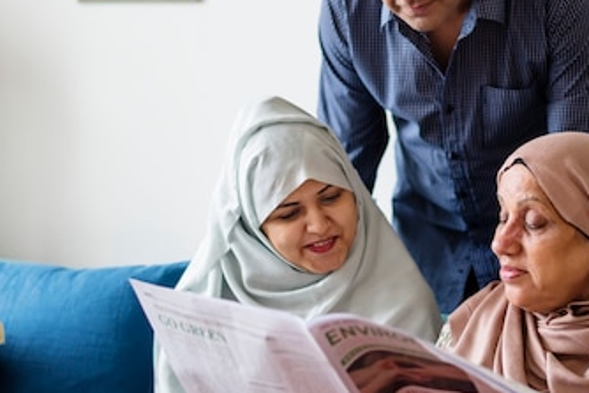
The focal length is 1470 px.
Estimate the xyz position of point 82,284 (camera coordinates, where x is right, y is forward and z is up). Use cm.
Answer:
(-43, 300, -18)

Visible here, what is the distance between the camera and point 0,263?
3.18 metres

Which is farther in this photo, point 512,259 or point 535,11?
point 535,11

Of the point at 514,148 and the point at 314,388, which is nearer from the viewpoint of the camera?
the point at 314,388

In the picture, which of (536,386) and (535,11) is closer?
(536,386)

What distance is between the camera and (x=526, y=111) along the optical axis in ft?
8.52

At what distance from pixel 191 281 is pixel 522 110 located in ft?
2.15

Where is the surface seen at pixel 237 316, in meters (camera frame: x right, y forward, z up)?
(-0.07, 1.75, -0.14)

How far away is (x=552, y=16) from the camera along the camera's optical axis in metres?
2.53

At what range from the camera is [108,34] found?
366cm

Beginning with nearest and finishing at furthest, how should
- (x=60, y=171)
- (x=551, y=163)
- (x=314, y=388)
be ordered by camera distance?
(x=314, y=388) → (x=551, y=163) → (x=60, y=171)

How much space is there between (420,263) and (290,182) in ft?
1.87

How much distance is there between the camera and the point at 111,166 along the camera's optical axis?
12.1 ft

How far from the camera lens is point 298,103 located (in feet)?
11.0

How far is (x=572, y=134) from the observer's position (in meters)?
2.13

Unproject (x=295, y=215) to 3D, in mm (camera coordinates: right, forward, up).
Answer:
(1, 2408, -32)

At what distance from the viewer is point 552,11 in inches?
99.6

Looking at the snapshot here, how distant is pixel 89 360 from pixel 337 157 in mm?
766

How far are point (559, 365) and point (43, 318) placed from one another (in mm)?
1271

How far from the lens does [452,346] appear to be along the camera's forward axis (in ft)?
7.41

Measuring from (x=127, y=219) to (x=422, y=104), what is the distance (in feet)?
3.97

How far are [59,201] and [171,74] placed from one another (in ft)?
1.60

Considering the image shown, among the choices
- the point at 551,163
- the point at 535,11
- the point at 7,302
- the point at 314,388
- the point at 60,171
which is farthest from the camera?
the point at 60,171
